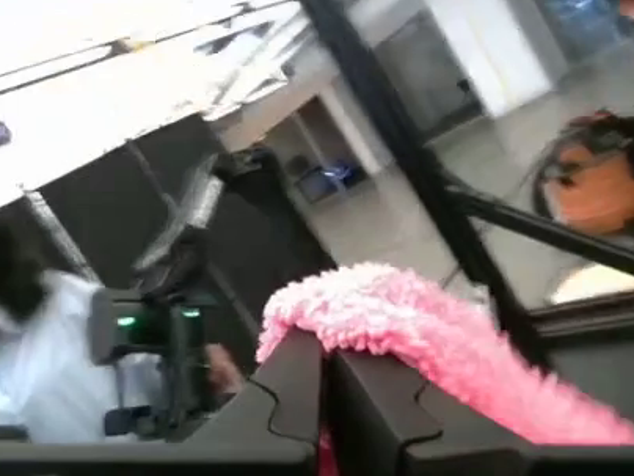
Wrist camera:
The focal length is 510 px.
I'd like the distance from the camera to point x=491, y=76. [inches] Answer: Depth: 169.9 inches.
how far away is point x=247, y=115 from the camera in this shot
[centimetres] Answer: Its depth is about 391.4 centimetres.
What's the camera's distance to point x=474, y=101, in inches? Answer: Estimated at 172.7 inches.
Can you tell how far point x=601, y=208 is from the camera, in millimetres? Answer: 2384 millimetres from the camera.
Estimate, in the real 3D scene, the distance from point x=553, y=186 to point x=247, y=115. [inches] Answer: 89.2 inches or so.
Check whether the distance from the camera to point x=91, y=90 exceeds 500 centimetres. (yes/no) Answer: No
